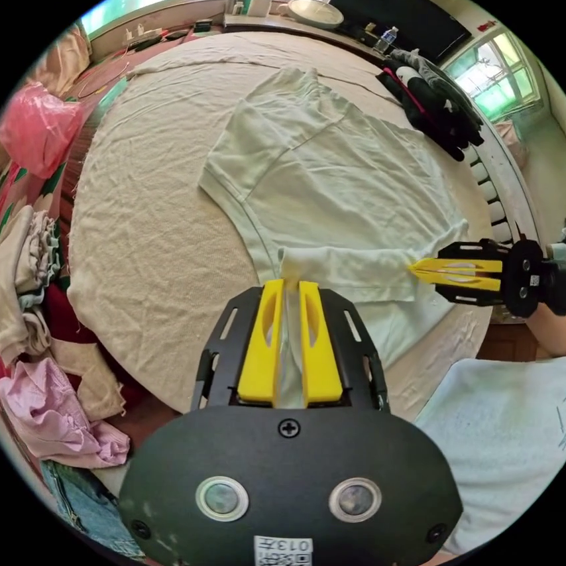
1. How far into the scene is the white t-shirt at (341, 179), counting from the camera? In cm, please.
around 23.6 cm
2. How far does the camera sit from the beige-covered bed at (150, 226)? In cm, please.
around 17.2 cm
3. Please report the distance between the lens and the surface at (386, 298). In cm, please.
around 22.3 cm
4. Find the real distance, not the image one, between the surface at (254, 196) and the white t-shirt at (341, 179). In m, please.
around 0.131 m
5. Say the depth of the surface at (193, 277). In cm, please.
around 18.0 cm
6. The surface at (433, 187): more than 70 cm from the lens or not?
no
